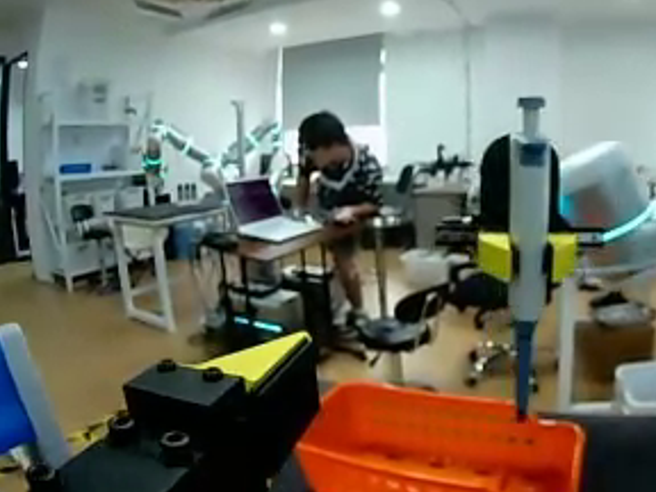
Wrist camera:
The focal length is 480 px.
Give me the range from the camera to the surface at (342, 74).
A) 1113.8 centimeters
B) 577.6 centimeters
B
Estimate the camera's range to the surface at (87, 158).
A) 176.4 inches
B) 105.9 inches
A
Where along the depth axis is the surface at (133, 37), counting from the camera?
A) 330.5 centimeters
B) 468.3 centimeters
B
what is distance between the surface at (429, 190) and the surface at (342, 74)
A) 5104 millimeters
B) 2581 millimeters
B
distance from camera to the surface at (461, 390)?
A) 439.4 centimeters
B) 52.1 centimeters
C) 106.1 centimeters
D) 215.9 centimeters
D
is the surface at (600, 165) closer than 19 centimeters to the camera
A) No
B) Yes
A
